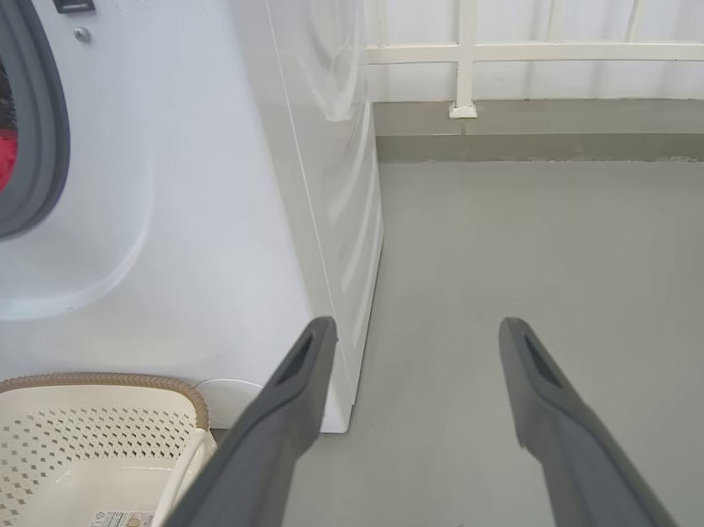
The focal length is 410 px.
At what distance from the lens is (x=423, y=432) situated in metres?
0.504

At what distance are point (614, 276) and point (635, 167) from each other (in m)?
0.461

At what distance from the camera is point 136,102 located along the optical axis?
28.7 centimetres

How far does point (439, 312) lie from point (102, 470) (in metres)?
0.507

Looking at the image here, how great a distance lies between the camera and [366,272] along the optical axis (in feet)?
2.032

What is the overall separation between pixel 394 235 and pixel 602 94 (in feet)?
2.750

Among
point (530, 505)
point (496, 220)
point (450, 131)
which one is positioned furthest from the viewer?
point (450, 131)

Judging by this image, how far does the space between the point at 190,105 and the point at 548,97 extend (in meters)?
1.231

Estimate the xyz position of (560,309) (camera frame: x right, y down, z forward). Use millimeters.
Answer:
(340, 74, 635)

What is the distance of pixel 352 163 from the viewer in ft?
1.692

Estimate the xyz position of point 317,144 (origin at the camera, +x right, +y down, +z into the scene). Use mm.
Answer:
(-29, -103, 371)

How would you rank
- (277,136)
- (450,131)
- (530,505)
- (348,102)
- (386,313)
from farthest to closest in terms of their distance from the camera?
(450,131), (386,313), (348,102), (530,505), (277,136)

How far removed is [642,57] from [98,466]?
1.389m

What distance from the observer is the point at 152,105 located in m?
0.270

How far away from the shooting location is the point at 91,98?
0.293 meters

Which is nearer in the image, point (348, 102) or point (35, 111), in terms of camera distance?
point (35, 111)

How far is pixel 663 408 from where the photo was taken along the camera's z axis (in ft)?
1.557

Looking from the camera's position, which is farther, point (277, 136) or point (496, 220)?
point (496, 220)

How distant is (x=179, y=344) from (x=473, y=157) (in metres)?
0.893

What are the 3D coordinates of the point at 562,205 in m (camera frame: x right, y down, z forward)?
(0.464, -0.131, 0.875)

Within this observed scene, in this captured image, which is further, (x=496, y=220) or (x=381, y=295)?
(x=496, y=220)

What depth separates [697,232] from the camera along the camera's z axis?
0.741 meters

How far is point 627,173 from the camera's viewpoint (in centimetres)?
94.6
